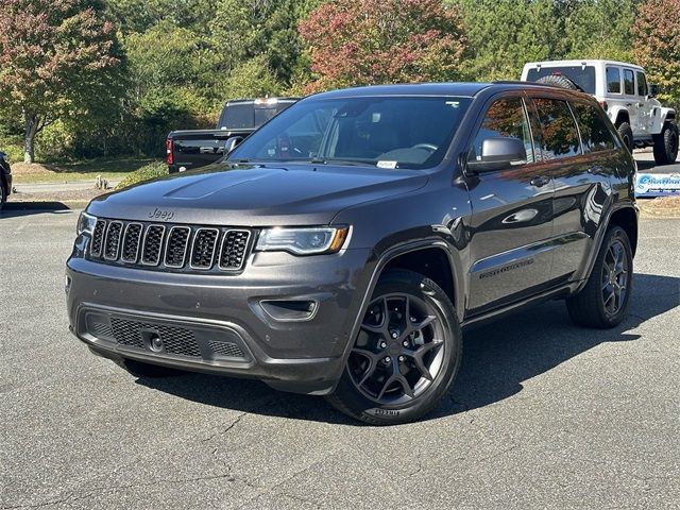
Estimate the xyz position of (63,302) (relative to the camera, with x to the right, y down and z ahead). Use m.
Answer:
(-2.40, 0.41, 7.89)

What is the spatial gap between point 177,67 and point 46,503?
49.0 meters

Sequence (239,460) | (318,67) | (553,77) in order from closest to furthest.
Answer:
(239,460), (553,77), (318,67)

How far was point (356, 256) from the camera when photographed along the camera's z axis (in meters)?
4.31

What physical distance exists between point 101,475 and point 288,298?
1.14 m

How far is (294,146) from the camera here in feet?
19.2

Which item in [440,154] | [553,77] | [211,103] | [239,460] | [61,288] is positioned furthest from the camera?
[211,103]

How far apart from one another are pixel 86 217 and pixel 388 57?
26212 mm

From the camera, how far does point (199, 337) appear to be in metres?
4.32

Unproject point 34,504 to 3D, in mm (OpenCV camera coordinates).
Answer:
(-1254, 1023, 3730)

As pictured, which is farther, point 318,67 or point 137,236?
point 318,67

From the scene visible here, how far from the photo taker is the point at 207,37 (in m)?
59.6

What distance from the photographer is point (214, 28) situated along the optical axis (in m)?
53.8

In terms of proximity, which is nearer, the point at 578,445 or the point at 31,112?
the point at 578,445

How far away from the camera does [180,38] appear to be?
5612cm

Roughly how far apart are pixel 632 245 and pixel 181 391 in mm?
3961

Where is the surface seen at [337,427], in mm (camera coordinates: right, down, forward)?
(-14, 884, 4652)

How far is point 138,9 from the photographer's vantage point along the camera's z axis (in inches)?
2904

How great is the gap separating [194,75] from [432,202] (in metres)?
48.3

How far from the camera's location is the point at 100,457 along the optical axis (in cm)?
424

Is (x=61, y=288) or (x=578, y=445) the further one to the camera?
(x=61, y=288)

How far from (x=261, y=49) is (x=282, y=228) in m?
48.5

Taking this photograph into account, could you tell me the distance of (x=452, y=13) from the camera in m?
32.7
